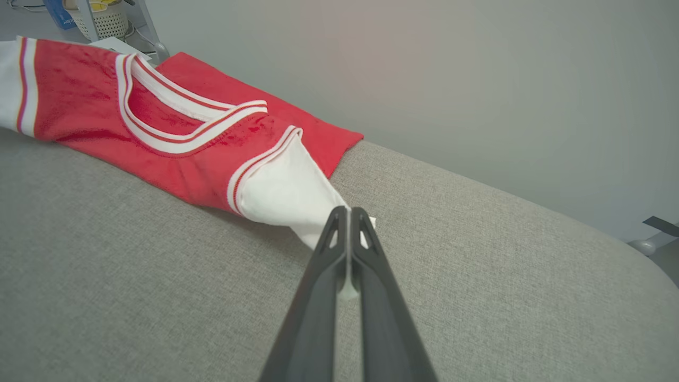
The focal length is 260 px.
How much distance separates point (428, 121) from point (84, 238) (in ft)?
1.615

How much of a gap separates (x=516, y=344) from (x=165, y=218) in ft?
0.975

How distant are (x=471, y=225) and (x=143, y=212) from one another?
0.305m

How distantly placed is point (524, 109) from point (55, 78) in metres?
0.583

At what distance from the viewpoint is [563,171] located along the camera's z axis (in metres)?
0.424

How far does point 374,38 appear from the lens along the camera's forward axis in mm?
422

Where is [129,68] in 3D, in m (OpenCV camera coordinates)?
(-0.204, -0.118, 0.245)

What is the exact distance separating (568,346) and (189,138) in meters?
0.362

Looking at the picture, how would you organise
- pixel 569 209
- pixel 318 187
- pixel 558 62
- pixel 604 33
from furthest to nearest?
pixel 569 209 → pixel 558 62 → pixel 604 33 → pixel 318 187

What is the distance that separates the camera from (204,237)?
21.1 cm

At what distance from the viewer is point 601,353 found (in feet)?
0.636

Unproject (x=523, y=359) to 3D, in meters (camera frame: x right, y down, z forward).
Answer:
(0.135, 0.124, 0.183)

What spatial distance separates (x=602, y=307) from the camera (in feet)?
0.722

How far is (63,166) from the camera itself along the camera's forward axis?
0.242m

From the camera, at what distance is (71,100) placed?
0.804 ft

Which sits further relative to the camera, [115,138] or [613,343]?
[115,138]

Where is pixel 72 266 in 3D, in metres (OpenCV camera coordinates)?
(-0.198, 0.057, 0.186)

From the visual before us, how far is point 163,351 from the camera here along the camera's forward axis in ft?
0.528

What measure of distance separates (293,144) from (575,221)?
1.159 ft

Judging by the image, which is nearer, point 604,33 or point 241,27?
point 604,33

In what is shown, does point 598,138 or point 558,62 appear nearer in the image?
point 558,62

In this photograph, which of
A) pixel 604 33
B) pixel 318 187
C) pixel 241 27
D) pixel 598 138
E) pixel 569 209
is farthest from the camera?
pixel 241 27

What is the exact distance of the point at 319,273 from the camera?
7.1cm
